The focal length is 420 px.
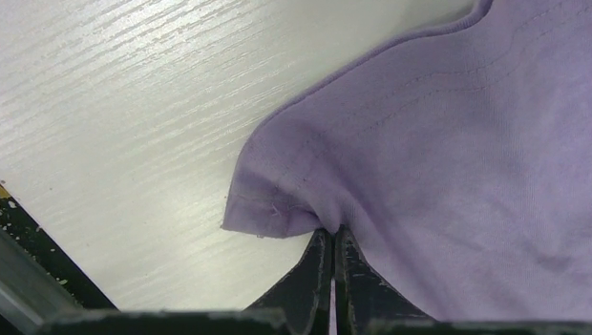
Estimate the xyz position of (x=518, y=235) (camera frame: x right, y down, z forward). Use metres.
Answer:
(0.089, 0.027, 0.156)

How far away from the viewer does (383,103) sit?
0.456ft

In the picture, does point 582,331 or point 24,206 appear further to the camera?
point 24,206

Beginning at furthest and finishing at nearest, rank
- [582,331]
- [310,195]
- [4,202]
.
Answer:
[4,202] → [310,195] → [582,331]

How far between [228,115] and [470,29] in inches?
3.25

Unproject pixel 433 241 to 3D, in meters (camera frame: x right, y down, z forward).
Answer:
(0.055, 0.030, 0.159)

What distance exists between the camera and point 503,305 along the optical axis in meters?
0.170

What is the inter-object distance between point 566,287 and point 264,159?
0.463 ft

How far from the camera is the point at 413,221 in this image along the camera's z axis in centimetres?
15.6

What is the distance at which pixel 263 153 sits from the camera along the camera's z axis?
0.145m

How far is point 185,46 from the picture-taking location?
0.133 meters

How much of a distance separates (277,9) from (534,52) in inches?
3.36

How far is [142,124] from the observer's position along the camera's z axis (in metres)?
0.143

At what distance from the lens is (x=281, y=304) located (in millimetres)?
81

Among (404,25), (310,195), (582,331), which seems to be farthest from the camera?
(310,195)

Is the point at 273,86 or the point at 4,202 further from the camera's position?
the point at 4,202

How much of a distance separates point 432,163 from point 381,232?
33 mm

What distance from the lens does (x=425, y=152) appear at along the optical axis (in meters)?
0.145

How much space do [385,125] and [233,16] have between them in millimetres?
60

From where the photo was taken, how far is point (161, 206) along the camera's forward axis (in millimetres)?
154

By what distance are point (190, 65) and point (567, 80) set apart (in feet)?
0.415

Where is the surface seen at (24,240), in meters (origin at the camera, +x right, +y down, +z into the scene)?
(-0.111, 0.030, 0.180)
